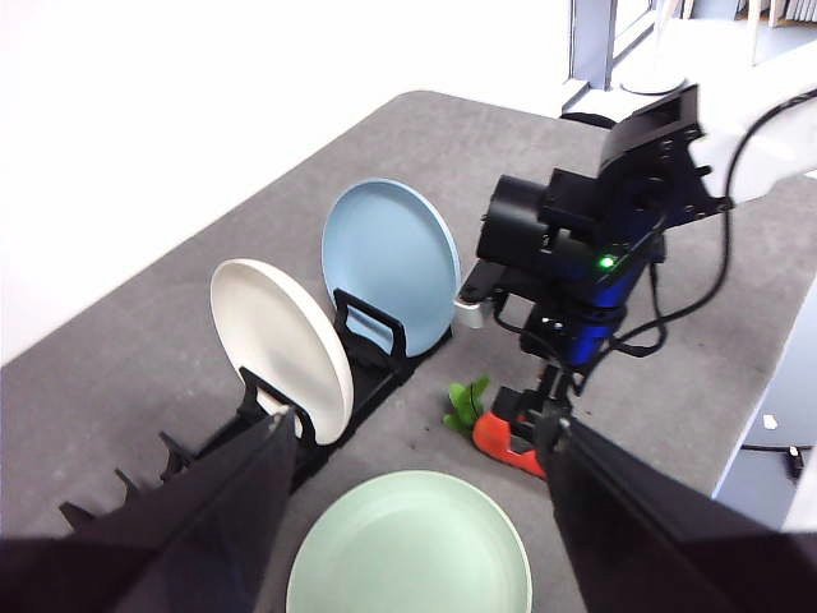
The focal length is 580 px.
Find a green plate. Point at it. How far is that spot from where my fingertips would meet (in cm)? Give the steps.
Where the fingertips would meet: pixel (417, 424), depth ≈ 13.3 cm
Green plate: pixel (409, 549), depth ≈ 51.9 cm
Ahead = object depth − fingertip depth = 51.9 − 13.3 = 38.6 cm
Right of the fingertips ≈ -0.8 cm
Down from the fingertips ≈ 19.0 cm
Distance = √(ahead² + right² + down²) = √(38.6² + (-0.8)² + 19.0²) = 43.0 cm
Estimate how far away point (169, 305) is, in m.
0.807
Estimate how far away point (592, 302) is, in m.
0.387
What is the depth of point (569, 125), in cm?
101.0
